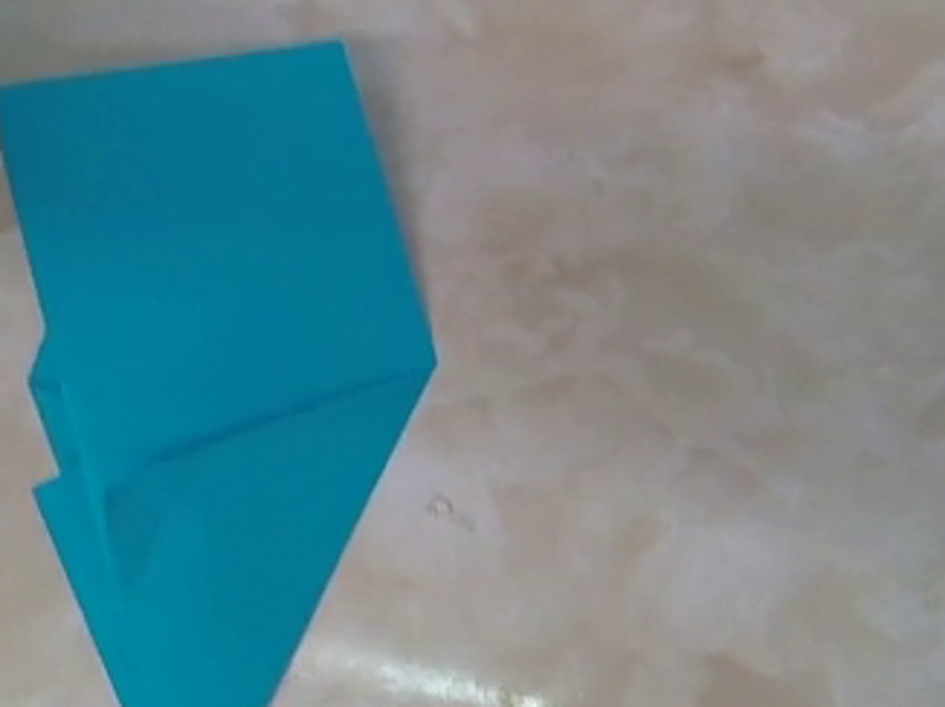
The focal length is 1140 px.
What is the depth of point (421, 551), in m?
0.288
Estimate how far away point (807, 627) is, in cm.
27.5
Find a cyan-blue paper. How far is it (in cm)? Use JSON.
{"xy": [236, 346], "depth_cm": 30.7}
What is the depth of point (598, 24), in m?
0.343
